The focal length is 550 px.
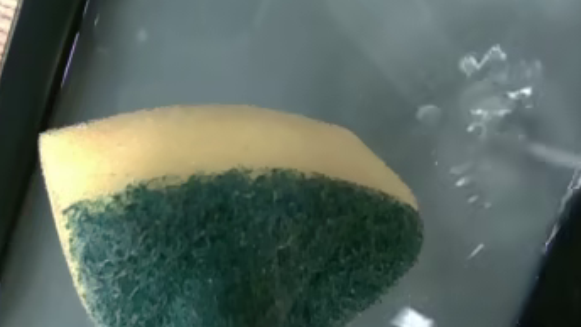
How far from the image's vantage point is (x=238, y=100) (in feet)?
0.548

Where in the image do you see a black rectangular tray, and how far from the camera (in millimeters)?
(26, 85), 130 millimeters

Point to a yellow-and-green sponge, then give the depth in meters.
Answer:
(238,245), 0.074 meters

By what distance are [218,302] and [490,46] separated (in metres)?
0.142

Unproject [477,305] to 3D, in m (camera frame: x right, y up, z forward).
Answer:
(0.064, -0.049, 0.198)

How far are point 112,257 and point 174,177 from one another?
0.53 inches

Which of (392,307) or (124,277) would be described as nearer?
(124,277)

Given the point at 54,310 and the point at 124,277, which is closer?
the point at 124,277

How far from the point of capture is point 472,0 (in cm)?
17.8

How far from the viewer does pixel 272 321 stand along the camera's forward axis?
0.260 ft

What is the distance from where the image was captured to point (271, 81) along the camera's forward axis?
169 millimetres

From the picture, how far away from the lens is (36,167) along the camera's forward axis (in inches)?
6.11

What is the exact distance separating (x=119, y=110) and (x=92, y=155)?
85 millimetres

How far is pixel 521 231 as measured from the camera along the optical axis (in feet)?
0.643

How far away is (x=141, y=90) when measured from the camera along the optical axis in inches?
6.30

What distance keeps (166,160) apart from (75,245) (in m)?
0.017

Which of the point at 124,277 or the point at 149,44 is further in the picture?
the point at 149,44

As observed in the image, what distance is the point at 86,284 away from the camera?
72 millimetres

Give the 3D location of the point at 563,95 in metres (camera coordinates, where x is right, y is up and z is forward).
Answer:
(0.088, 0.022, 0.190)
